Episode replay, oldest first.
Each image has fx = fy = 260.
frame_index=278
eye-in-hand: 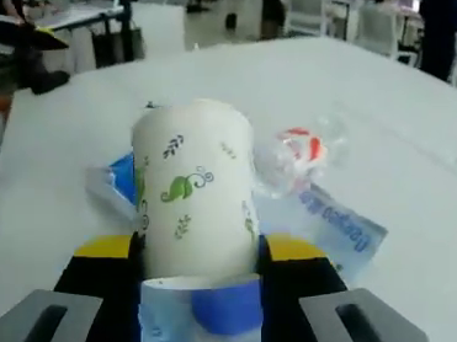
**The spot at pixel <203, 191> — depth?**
10.1cm

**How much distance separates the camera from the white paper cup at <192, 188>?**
10.1cm

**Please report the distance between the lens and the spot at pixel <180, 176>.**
10.3cm

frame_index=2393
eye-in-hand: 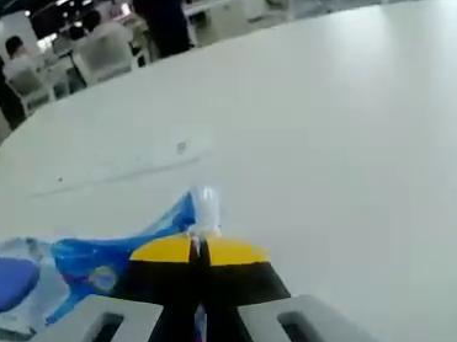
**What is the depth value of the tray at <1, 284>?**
18.0cm

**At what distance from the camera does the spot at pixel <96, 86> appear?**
80.1cm

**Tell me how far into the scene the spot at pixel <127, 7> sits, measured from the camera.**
251.0cm

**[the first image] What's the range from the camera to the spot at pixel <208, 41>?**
376.3cm

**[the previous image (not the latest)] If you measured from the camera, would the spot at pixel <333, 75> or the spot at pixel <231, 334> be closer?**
The spot at pixel <231, 334>

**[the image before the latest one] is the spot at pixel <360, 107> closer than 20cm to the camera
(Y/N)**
N

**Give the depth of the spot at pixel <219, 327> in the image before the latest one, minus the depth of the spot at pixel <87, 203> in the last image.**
-12.4cm

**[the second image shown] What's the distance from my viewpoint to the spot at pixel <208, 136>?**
33.1cm

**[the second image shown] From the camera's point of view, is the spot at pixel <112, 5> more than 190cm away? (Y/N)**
Y

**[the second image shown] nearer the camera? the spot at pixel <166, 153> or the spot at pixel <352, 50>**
The spot at pixel <166, 153>

